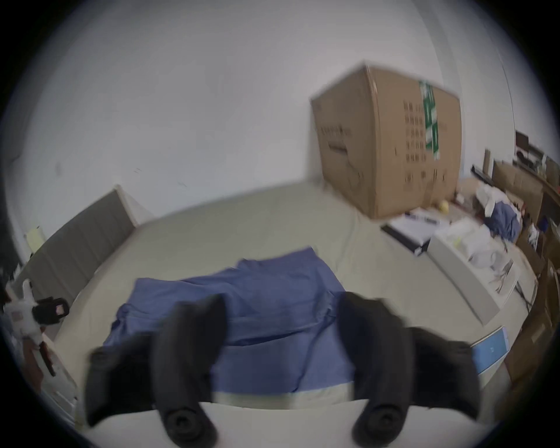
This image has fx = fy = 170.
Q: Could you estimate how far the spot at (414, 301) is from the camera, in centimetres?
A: roughly 24.9 cm
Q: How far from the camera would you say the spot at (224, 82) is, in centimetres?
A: roughly 69.5 cm
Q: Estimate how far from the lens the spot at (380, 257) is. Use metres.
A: roughly 0.378 m
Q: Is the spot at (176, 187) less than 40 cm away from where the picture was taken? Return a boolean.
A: false
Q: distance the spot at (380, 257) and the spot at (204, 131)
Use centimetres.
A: roughly 107.0 cm
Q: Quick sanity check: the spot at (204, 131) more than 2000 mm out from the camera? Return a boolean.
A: false
